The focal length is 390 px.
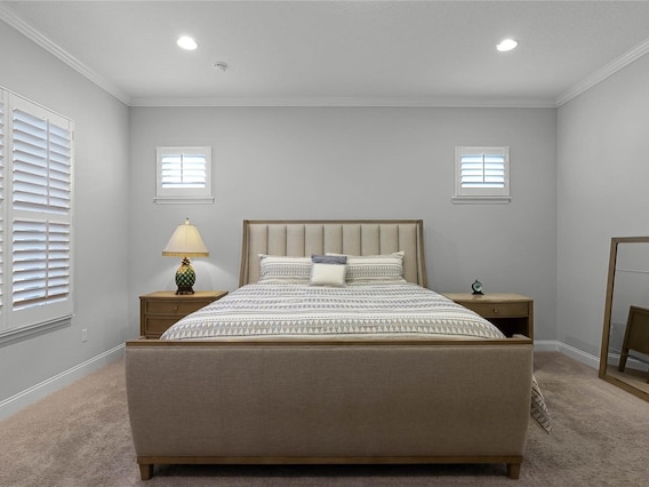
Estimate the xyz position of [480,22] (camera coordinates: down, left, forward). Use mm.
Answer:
(-1567, -1106, 2768)

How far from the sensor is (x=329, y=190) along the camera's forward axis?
4.33 metres

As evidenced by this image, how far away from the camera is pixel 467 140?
431 cm

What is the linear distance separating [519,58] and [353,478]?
3.40 m

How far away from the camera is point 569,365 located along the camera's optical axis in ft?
12.2

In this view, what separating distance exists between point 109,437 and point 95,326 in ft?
5.46

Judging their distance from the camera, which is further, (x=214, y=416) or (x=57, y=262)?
(x=57, y=262)

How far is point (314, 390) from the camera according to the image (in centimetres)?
184

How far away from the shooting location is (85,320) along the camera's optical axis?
360 centimetres

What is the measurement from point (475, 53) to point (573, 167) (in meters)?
1.74

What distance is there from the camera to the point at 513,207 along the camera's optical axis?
429 cm

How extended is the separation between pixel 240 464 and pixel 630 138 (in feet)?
12.5

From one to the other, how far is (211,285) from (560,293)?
3791 mm

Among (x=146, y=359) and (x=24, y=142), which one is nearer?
(x=146, y=359)

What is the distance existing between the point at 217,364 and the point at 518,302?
9.50 feet

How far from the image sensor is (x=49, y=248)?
3.10 m

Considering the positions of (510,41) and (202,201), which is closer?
(510,41)

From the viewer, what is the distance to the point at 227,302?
8.41ft

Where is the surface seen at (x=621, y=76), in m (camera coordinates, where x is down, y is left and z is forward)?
(-1.46, -2.58, 3.37)

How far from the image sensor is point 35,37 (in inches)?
117

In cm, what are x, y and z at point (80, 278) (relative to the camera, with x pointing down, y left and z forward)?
(31, 214, 353)

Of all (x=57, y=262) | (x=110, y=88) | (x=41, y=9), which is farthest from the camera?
(x=110, y=88)

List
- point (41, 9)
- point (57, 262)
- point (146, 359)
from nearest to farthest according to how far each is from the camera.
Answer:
point (146, 359) < point (41, 9) < point (57, 262)
